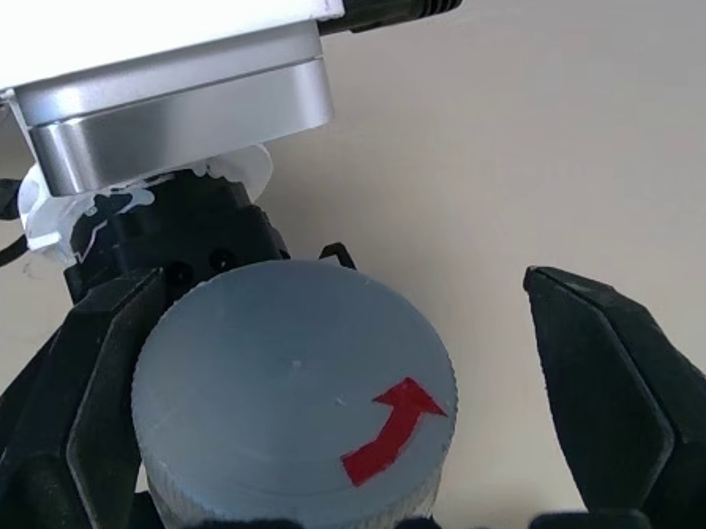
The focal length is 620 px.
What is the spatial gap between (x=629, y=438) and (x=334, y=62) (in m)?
0.408

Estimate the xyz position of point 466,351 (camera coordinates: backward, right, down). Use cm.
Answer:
(-31.6, 5.6, 4.3)

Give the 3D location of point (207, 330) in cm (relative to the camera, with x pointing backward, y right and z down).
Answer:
(-9.4, -2.3, 1.0)

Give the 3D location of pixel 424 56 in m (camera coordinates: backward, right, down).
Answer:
(-0.472, 0.053, -0.158)

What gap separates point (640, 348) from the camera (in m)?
0.094

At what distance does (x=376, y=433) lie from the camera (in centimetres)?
8.7

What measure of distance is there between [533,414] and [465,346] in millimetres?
44

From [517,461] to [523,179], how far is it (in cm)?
18.4

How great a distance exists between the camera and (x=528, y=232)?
370 mm

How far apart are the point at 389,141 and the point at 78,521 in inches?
13.93

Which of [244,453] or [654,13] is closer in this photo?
[244,453]

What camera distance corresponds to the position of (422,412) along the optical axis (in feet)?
0.297

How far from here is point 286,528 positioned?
6.4 centimetres

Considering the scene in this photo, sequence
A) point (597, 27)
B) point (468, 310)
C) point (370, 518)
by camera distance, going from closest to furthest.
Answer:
point (370, 518) → point (468, 310) → point (597, 27)

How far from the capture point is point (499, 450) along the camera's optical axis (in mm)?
286

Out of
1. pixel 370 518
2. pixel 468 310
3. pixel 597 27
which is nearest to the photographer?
pixel 370 518

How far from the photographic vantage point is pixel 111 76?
0.095m

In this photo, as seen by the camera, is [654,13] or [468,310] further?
[654,13]

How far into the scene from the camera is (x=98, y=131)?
0.097 metres

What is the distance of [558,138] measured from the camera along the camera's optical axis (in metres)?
0.427

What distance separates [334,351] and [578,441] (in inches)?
1.72
